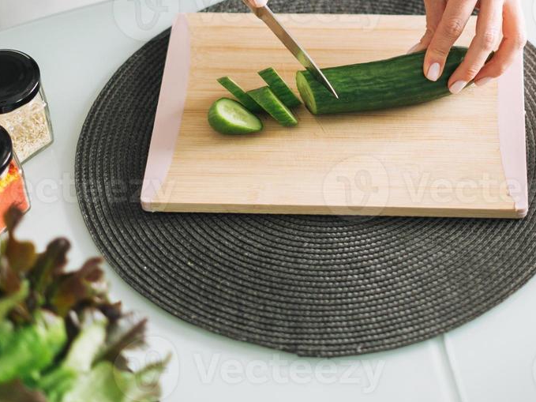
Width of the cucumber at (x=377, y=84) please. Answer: approximately 4 cm
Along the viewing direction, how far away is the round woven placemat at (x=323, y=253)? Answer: approximately 116 cm
